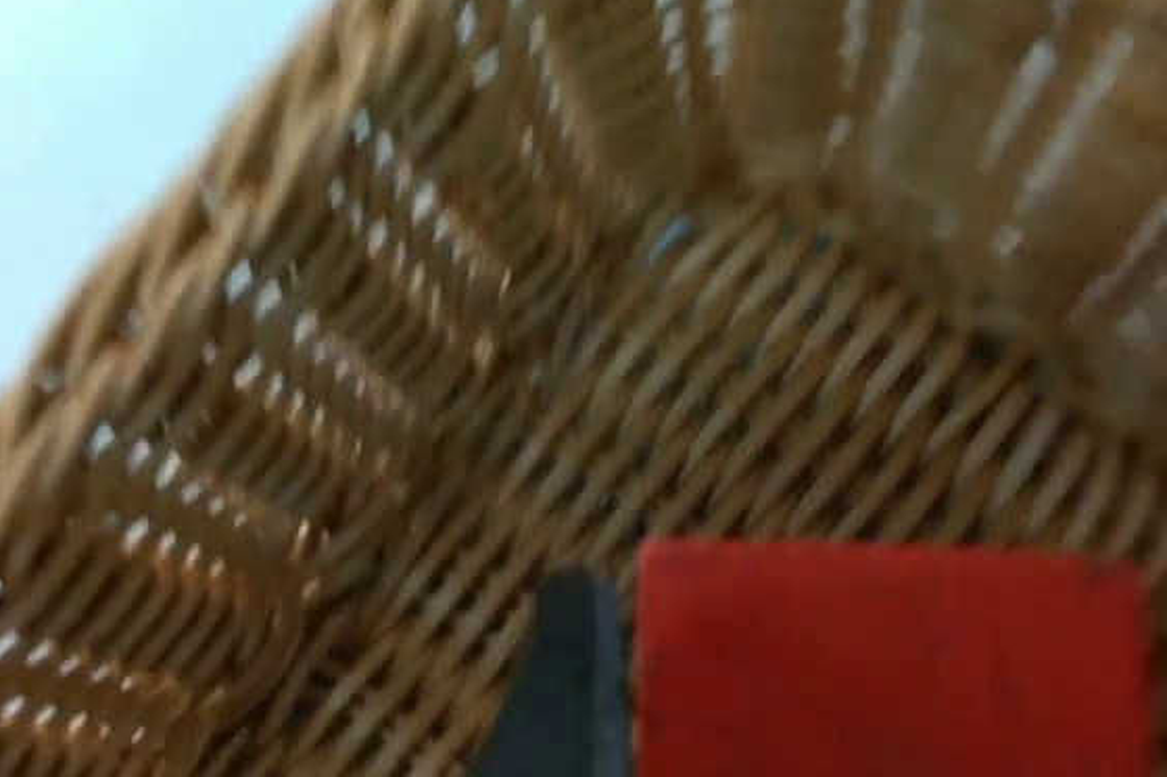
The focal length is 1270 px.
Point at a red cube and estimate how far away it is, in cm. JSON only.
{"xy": [886, 663], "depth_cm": 12.6}
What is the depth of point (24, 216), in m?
0.23
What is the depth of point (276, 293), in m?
0.15
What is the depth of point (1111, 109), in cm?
14.9
